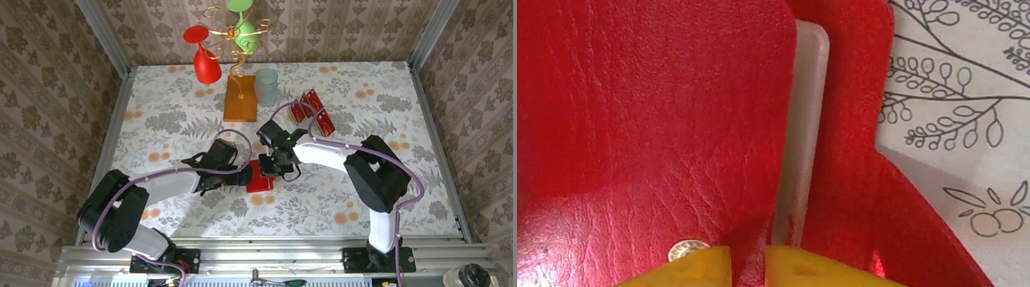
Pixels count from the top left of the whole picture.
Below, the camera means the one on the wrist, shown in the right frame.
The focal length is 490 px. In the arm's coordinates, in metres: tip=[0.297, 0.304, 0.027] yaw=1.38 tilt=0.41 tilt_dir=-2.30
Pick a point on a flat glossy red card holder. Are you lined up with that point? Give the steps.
Flat glossy red card holder: at (627, 121)
Where the gripper would land: (748, 268)
Gap right in the picture ≈ -0.023 m
Gap up in the picture ≈ 0.028 m
Picture right, in the arm's axes = (cos(yaw), sin(yaw)) = (cos(1.38), sin(1.38)) = (0.190, 0.982)
Picture up, in the arm's axes = (-sin(yaw), cos(yaw)) = (-0.982, 0.190)
Move = gap right × picture right + gap up × picture up = -0.023 × (0.190, 0.982) + 0.028 × (-0.982, 0.190) = (-0.032, -0.017) m
Goal = tip + move = (0.297, 0.304) + (-0.032, -0.017) = (0.265, 0.287) m
Length of the move = √((-0.032)² + (-0.017)²) = 0.036 m
Lined up (within 0.02 m)? 0.036 ≥ 0.02, so no
